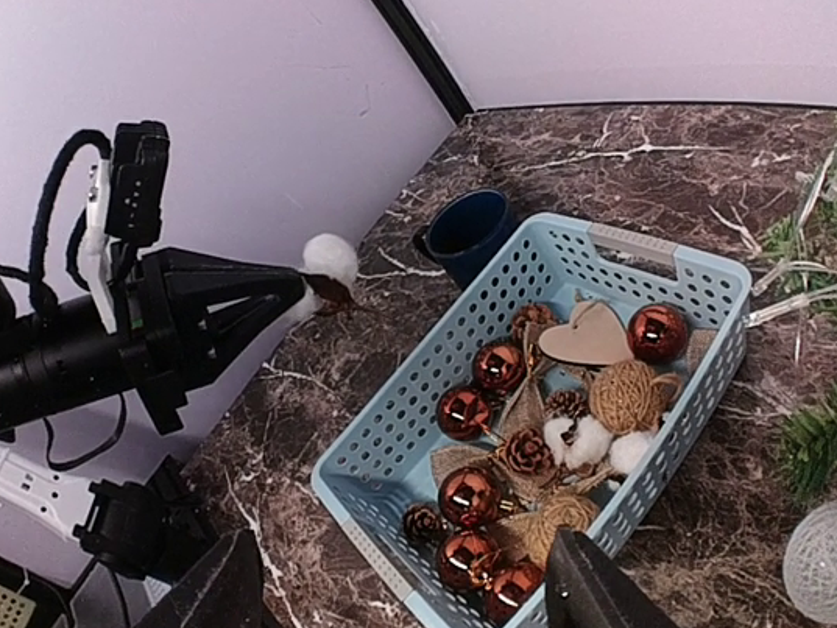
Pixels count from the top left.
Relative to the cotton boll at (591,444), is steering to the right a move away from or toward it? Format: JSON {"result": "toward"}
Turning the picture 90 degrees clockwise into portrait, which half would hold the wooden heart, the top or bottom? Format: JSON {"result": "bottom"}
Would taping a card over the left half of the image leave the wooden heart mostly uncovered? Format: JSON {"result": "yes"}
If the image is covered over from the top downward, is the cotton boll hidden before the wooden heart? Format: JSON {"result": "no"}
